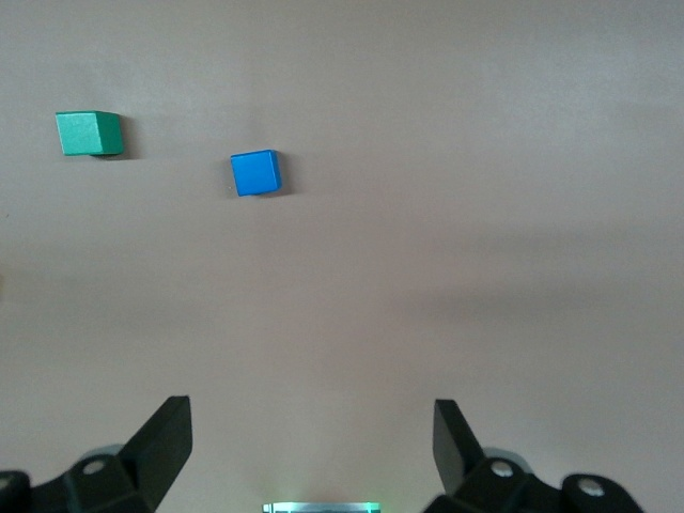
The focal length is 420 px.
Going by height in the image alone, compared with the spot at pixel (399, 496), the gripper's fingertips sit higher.
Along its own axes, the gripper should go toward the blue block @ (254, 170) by 9.4 centimetres to the left and 12.6 centimetres up.
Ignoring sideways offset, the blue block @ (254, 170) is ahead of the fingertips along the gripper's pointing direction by 35.1 centimetres.
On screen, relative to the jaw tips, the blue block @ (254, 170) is higher.
